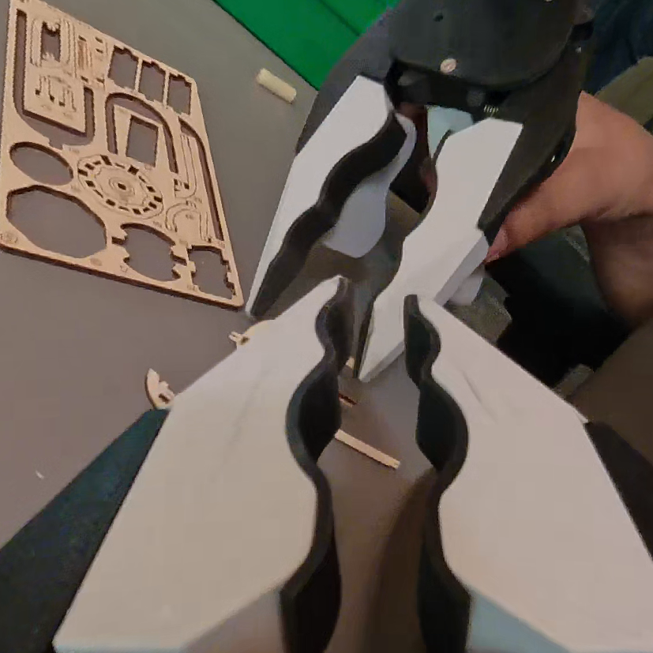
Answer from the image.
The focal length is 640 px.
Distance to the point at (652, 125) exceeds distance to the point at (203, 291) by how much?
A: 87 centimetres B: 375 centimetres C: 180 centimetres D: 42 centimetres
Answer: B: 375 centimetres
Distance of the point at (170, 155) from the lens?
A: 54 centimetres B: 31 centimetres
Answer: B: 31 centimetres
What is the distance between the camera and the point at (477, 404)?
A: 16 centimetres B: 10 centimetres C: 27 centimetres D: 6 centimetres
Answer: B: 10 centimetres
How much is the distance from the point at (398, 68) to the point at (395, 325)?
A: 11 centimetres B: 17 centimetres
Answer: A: 11 centimetres
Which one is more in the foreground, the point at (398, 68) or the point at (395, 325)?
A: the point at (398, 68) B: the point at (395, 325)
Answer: B: the point at (395, 325)
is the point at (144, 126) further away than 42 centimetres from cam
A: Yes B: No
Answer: B: No
